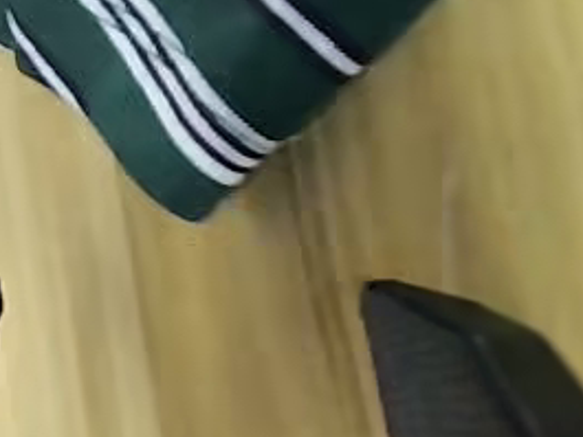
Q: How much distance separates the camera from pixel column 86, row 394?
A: 146mm
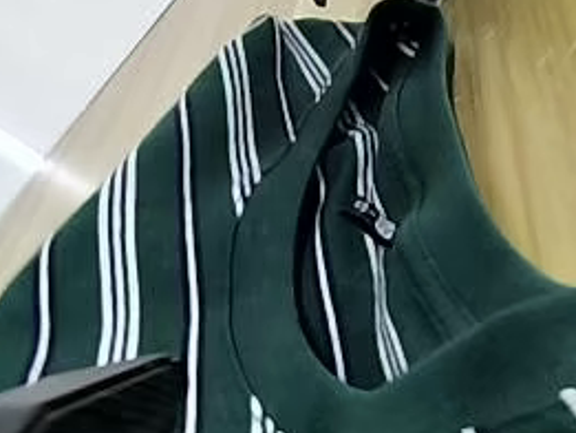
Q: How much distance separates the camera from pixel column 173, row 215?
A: 245mm
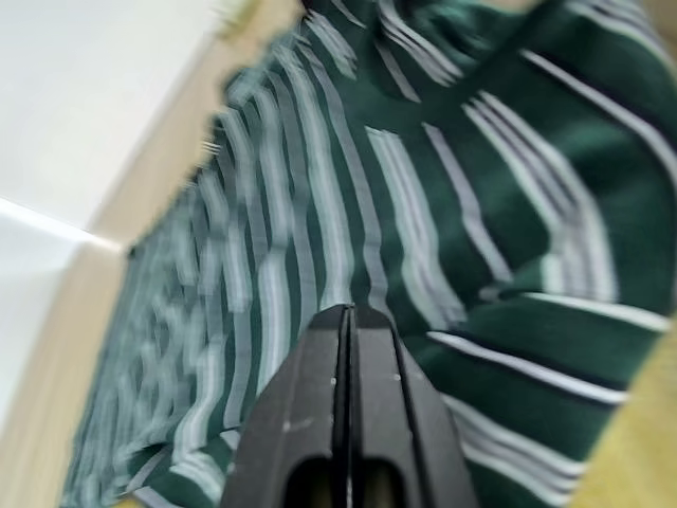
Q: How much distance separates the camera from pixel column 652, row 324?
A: 72mm
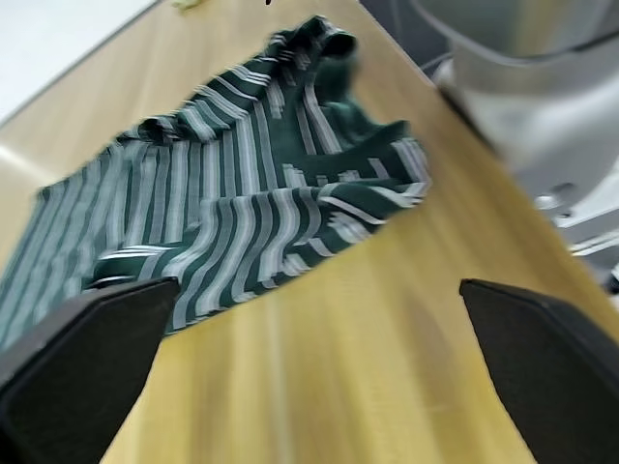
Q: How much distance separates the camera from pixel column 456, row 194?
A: 163mm
